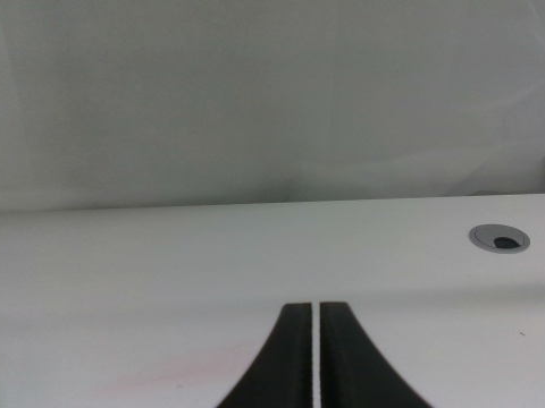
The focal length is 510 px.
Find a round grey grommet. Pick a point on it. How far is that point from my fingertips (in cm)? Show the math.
Where the fingertips would meet: pixel (327, 339), depth: about 11.9 cm
Round grey grommet: pixel (499, 238), depth: about 51.2 cm
Ahead = object depth - fingertip depth = 51.2 - 11.9 = 39.3 cm
Right of the fingertips: about 19.2 cm
Down from the fingertips: about 0.4 cm
Total distance = sqrt(ahead^2 + right^2 + down^2) = sqrt(39.3^2 + 19.2^2 + 0.4^2) = 43.7 cm
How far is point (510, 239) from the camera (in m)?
0.51
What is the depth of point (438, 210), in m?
0.57
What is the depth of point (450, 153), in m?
0.62
